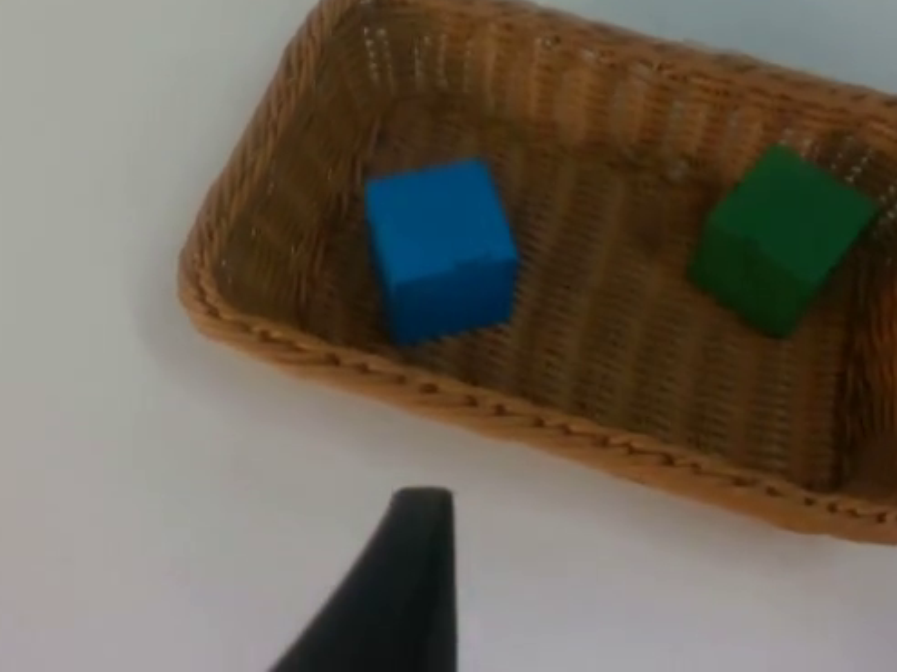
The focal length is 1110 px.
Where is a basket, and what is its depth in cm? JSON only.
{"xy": [836, 428], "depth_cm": 45.2}
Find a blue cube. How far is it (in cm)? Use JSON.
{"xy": [441, 236], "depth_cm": 42.6}
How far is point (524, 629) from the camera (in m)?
0.413
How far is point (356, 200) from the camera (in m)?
0.496
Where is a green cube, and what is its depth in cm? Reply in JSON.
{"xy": [789, 223], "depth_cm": 43.8}
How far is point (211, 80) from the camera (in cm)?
53.8
